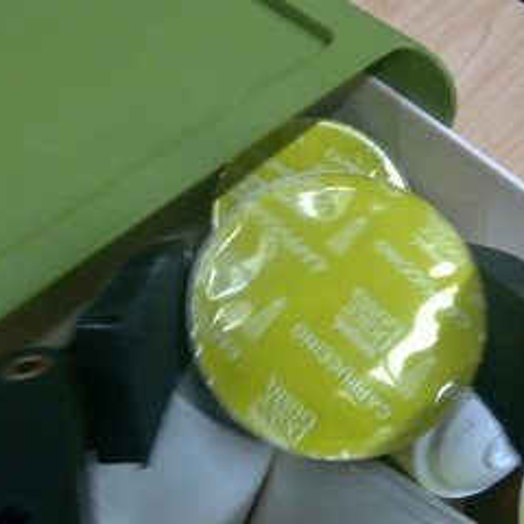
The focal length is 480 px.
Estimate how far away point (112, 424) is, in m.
0.070
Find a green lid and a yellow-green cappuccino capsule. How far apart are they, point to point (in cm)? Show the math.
Green lid: at (33, 143), depth ≈ 9.1 cm
Yellow-green cappuccino capsule: at (335, 315), depth ≈ 7.9 cm
Gap across the image ≈ 6.5 cm
Depth gap = 9.1 - 7.9 = 1.2 cm
Distance = √(gap across the image² + depth gap²) = √(6.5² + 1.2²) = 6.6 cm
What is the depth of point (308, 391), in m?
0.077
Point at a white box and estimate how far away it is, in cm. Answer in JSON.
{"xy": [511, 219], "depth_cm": 11.2}
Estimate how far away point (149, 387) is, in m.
0.073
